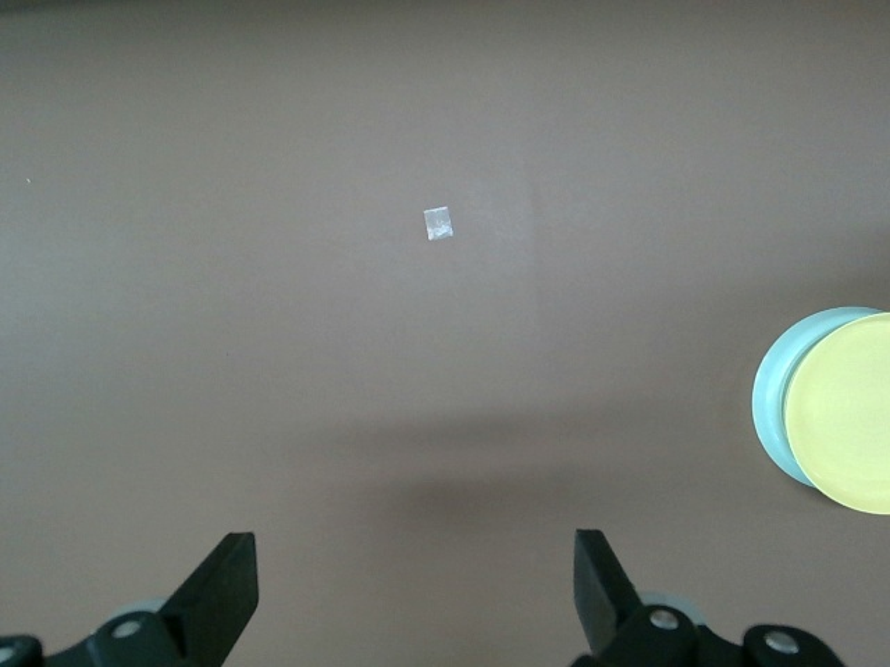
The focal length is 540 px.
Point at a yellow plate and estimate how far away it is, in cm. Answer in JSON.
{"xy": [839, 388], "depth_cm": 46.5}
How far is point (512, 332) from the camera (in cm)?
52.9
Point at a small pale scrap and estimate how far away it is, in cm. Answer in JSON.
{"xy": [437, 218], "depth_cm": 52.3}
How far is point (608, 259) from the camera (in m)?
0.518
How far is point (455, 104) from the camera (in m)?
0.513
